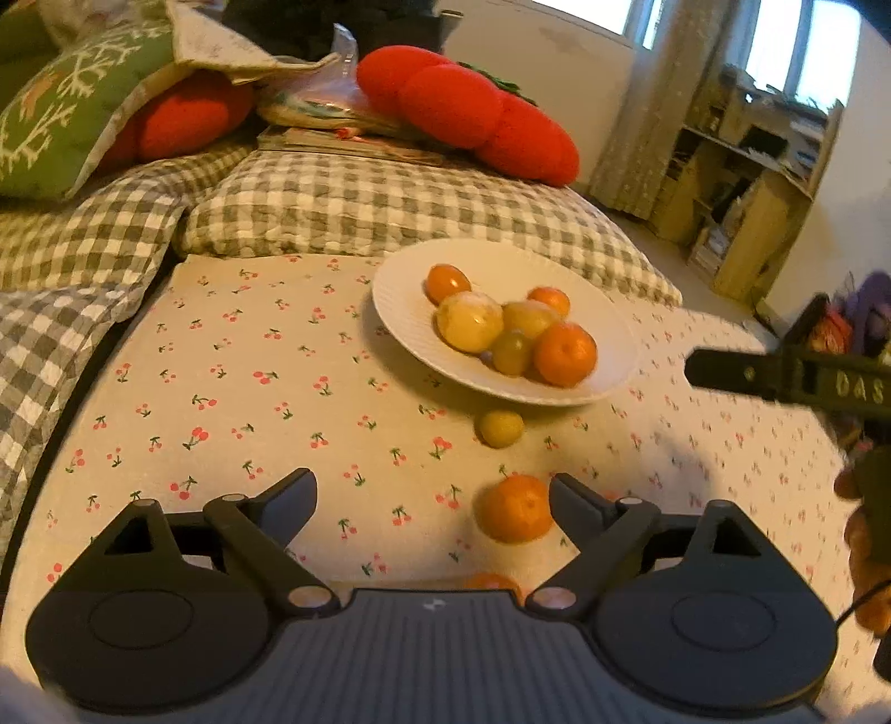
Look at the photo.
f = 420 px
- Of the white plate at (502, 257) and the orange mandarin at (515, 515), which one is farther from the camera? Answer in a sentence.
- Of the two, the orange mandarin at (515, 515) and the white plate at (502, 257), the farther is the white plate.
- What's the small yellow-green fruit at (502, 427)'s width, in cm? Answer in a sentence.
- A grasp on the small yellow-green fruit at (502, 427) requires a jaw opening of about 3.1 centimetres.
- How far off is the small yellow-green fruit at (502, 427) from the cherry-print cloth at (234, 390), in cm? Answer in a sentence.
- The actual distance between the cherry-print cloth at (234, 390) and the small yellow-green fruit at (502, 427) is close to 17.6 centimetres.
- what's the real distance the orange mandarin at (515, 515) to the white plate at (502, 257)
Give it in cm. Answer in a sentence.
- The orange mandarin at (515, 515) and the white plate at (502, 257) are 26.1 centimetres apart.
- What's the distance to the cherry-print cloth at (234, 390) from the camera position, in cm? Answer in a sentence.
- Seen from the camera, the cherry-print cloth at (234, 390) lies at a depth of 25.5 centimetres.
